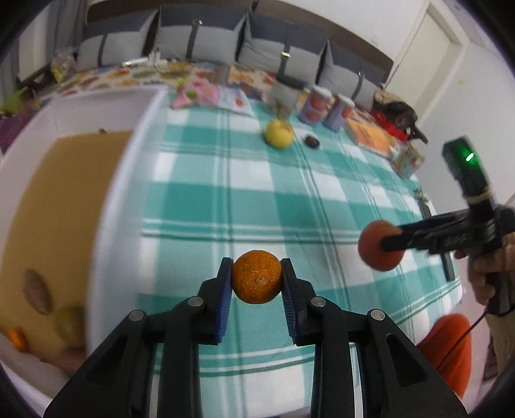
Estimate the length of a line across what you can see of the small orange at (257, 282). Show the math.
Real size ≈ 3.1 cm
Opposite edges: (257, 249), (257, 304)
Size in pixels = 304 - 249 = 55 px
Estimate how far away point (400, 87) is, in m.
1.496
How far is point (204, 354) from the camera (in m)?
0.179
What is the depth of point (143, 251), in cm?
22.7
